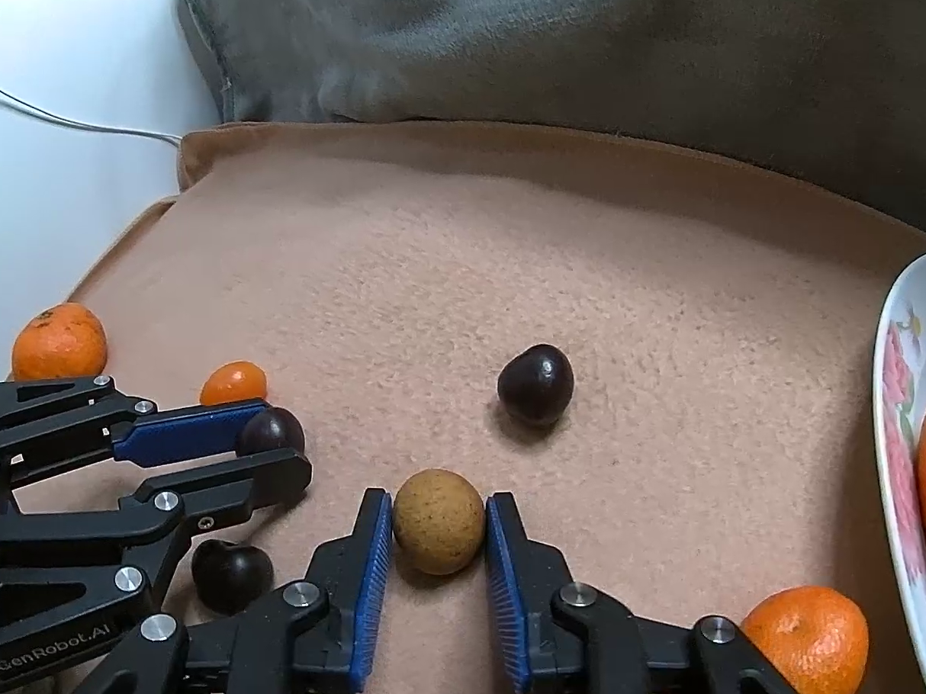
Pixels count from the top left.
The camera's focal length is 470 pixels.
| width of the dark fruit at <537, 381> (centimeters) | 2 |
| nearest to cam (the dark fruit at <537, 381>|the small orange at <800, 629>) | small orange |
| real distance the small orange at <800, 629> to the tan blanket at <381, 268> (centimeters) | 20 |
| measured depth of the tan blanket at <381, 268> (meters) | 0.20 |
